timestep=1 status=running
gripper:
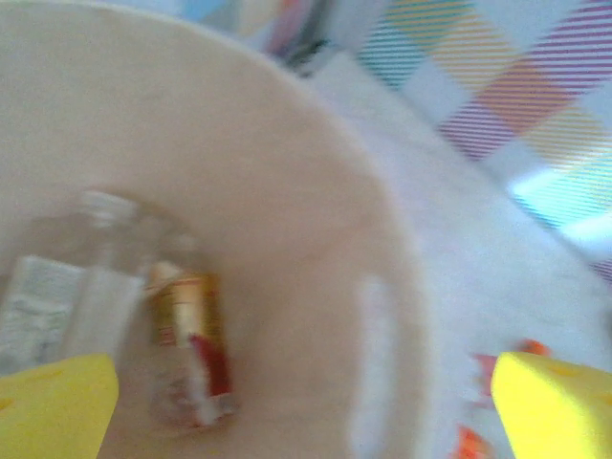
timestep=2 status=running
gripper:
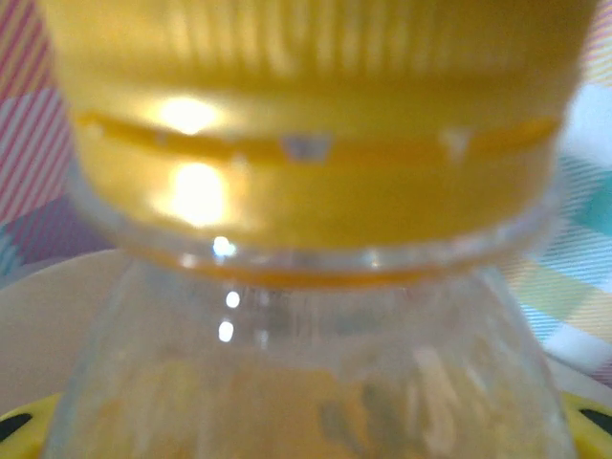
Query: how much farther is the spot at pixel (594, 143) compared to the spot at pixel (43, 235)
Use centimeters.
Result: 12.2
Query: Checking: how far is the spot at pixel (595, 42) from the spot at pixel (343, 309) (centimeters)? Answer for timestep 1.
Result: 44.0
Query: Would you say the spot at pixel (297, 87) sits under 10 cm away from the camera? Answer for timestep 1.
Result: no
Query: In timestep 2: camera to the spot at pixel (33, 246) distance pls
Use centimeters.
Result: 31.2
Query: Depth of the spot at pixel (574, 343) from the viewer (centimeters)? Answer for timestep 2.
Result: 61.5
